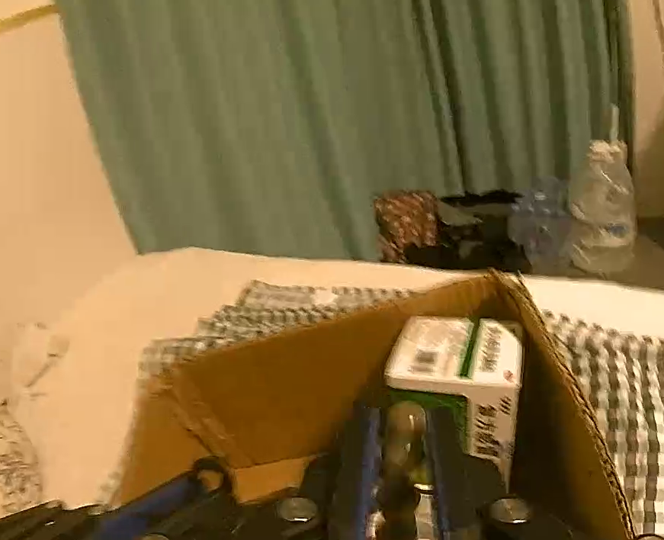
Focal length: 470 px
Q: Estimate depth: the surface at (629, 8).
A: 135.8 cm.
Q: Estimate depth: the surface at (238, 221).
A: 122.4 cm.
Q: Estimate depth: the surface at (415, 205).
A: 184.2 cm.
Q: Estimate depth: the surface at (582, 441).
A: 20.3 cm.
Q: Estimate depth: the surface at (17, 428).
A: 50.8 cm.
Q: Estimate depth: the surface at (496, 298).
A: 31.9 cm.
